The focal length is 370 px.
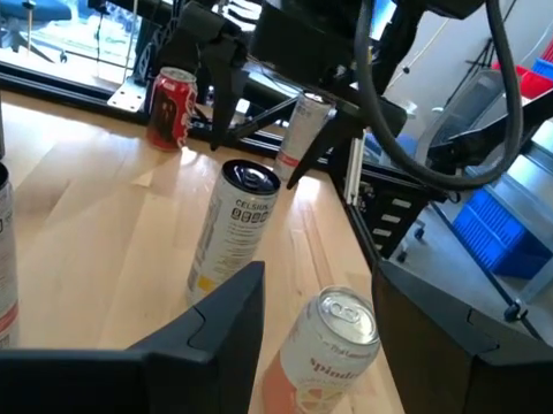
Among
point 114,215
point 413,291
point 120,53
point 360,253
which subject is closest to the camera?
point 413,291

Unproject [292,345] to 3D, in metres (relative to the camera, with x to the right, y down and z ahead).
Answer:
(0.012, 0.107, 0.287)

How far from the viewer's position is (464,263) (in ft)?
7.811

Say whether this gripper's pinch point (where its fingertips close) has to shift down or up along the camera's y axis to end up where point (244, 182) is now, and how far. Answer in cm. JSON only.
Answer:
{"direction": "up", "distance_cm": 4.1}

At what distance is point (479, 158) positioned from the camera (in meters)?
0.764

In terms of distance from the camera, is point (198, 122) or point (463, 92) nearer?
point (198, 122)

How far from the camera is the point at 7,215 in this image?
231mm

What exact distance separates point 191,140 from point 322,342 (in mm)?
513

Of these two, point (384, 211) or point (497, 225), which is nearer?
point (384, 211)

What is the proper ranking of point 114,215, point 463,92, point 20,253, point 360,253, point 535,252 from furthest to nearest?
point 535,252 → point 463,92 → point 360,253 → point 114,215 → point 20,253

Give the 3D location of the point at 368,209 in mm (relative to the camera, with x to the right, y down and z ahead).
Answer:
(205, 7, 829)

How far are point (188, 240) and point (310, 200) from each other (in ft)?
0.847

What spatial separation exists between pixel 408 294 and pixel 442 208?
3.130 meters

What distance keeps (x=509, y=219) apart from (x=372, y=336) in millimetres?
2489

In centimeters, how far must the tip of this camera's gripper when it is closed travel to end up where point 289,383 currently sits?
21.5

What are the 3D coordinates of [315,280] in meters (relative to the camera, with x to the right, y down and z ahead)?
(0.051, 0.096, 0.486)

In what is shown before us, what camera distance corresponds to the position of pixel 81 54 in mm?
2809

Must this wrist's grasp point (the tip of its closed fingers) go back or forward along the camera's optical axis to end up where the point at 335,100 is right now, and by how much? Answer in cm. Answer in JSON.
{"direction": "forward", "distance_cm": 17.4}

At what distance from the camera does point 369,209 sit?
2.722 ft

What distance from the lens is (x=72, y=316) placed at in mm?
335

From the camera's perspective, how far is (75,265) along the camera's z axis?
0.382m

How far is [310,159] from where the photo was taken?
0.993 ft

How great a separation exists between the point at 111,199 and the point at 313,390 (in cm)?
34.9

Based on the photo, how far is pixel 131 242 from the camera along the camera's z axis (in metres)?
0.433

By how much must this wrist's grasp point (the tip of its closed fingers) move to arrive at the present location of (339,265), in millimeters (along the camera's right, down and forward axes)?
(78, 63, 420)

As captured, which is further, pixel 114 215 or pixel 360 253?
pixel 360 253

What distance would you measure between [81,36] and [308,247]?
9.828ft
